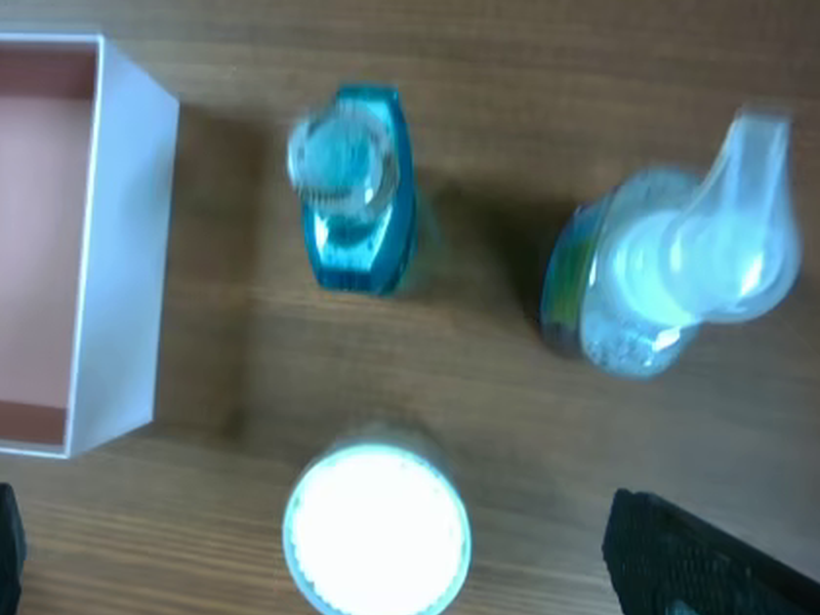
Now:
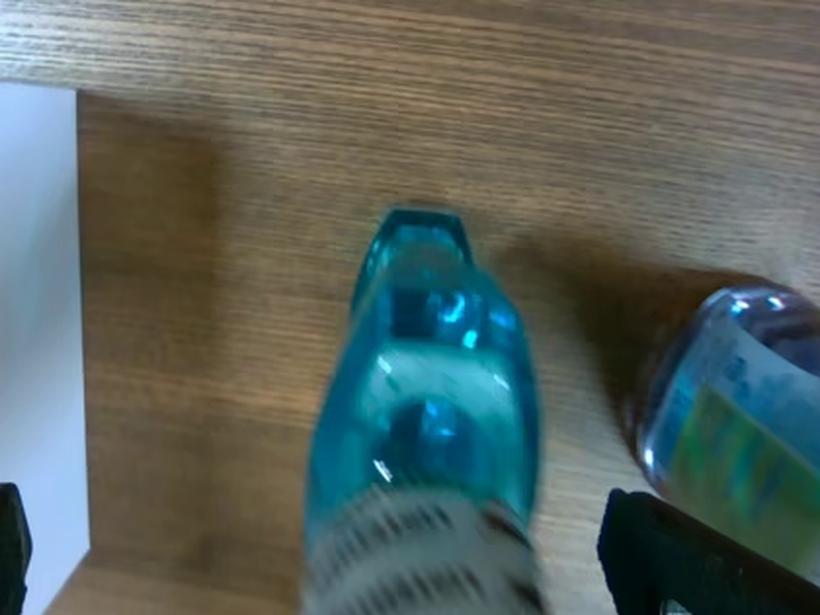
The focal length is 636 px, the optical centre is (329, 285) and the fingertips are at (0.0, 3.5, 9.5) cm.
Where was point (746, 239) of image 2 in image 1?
[586, 178]
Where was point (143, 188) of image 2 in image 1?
[212, 161]
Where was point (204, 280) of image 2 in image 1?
[248, 218]
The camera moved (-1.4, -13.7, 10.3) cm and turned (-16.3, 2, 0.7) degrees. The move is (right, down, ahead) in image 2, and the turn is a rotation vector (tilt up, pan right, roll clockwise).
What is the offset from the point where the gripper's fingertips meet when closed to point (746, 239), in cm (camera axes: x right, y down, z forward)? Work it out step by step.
Same point in image 1: (586, 178)
Lens distortion: small
With the camera's turn undone = (586, 178) rotated by (16.3, -2, -0.7) degrees = (581, -23)
Disparity in y = -23 - 239 = -262 px
Pixels from centre = -23 - 285 = -308 px
Depth = (focal length * move down - pixels from centre * move ahead) / disparity = (636 * (-13.7) - (-308) * 10.3) / (-262) = (-8713.2 - (-3172.4)) / (-262) = -5540.8 / (-262) = 21.1 cm
Right of the camera ≈ 14.0 cm
Down from the camera ≈ -1.5 cm
Offset = (right, down, depth) - fingertips = (14.0, -1.5, 21.1) - (0.0, 3.5, 9.5) = (14.0, -5.0, 11.6) cm
Between the fingers? no
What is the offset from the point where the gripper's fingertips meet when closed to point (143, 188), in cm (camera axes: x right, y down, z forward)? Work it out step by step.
Same point in image 1: (212, 161)
Lens distortion: small
With the camera's turn undone = (212, 161) rotated by (16.3, -2, -0.7) degrees = (172, -44)
Disparity in y = -44 - 188 = -232 px
Pixels from centre = -44 - 285 = -329 px
Depth = (focal length * move down - pixels from centre * move ahead) / disparity = (636 * (-13.7) - (-329) * 10.3) / (-232) = (-8713.2 - (-3388.7)) / (-232) = -5324.5 / (-232) = 23.0 cm
Right of the camera = (x - centre x) * depth / focal length = (143 - 329) * 23.0 / 636 = -6.7 cm
Down from the camera = (y - centre y) * depth / focal length = (188 - 285) * 23.0 / 636 = -3.5 cm
Offset = (right, down, depth) - fingertips = (-6.7, -3.5, 23.0) - (0.0, 3.5, 9.5) = (-6.7, -7.0, 13.5) cm
Between the fingers? no
